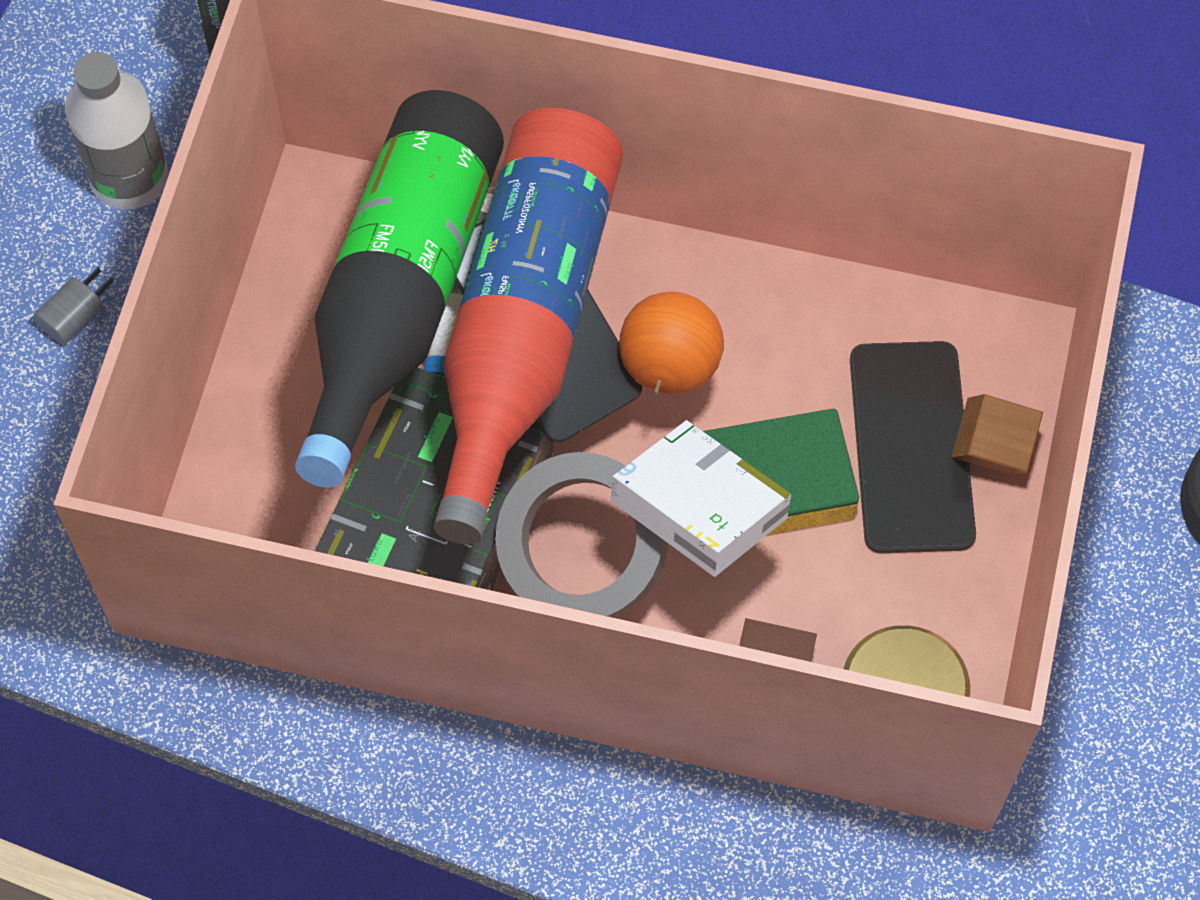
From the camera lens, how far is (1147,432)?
1.869 metres

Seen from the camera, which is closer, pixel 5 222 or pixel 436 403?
pixel 436 403

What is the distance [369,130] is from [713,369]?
32.7cm

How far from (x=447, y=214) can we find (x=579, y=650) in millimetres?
304

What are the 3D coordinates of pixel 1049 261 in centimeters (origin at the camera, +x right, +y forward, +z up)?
(31.2, 185.6, 13.1)

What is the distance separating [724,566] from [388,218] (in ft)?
1.010

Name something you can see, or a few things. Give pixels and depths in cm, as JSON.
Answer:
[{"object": "block", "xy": [997, 434], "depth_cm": 180.9}]

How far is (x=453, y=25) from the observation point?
176.2 cm

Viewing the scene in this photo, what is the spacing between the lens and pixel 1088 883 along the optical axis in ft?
5.696

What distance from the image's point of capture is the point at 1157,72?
2.696 m

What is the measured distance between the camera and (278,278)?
6.283 ft

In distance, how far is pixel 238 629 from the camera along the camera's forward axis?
1738 millimetres

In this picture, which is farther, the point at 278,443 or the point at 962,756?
the point at 278,443

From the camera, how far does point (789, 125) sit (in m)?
1.776

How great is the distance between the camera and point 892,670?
1756 millimetres

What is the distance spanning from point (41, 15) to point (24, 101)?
0.076 metres

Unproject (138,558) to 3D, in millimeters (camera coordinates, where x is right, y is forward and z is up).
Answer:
(-286, 1659, -67)

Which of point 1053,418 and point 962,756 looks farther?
point 1053,418
